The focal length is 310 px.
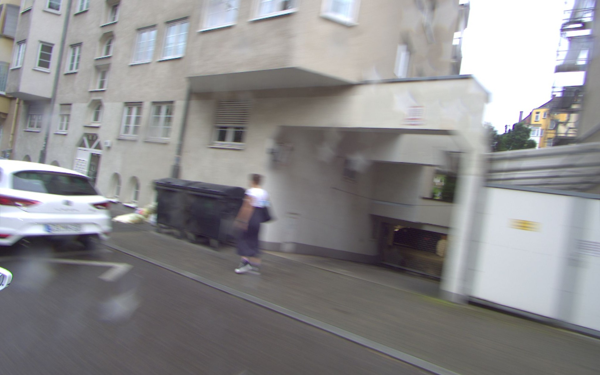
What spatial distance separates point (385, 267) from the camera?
1558 centimetres

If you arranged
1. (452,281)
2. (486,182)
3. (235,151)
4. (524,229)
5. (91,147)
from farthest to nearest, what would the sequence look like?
(452,281), (91,147), (235,151), (486,182), (524,229)

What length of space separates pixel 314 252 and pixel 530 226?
670 cm

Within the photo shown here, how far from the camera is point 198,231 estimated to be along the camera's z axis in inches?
286

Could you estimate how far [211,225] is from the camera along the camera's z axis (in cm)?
701

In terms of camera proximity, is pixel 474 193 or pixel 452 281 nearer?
pixel 474 193

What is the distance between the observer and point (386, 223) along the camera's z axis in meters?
17.0

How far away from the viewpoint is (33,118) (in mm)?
16481

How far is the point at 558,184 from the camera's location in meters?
9.02

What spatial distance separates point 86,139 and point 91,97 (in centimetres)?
168

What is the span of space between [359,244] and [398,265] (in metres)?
3.66

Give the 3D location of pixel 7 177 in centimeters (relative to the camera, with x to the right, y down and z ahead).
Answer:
(-458, -27, 480)

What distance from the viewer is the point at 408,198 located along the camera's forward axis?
14.1 meters

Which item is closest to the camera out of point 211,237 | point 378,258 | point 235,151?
point 211,237

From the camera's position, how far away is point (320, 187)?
10449 millimetres

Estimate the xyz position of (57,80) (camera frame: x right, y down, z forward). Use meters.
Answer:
(-11.52, -5.27, 14.58)

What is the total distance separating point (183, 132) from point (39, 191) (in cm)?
501

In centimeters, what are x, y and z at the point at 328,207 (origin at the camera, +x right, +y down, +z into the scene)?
(96, 38, 1106)

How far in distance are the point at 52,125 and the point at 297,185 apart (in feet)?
42.9

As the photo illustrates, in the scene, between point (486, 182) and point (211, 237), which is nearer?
point (486, 182)

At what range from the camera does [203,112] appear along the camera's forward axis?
913 centimetres

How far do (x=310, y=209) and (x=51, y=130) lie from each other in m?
13.3

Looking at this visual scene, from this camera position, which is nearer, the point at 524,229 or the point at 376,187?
the point at 524,229
